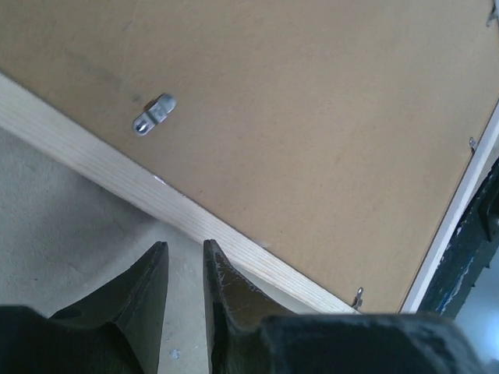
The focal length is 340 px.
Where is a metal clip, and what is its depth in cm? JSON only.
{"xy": [156, 113], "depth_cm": 14.3}
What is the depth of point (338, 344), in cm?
3.1
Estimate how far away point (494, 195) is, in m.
0.412
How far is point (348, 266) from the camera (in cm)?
25.8
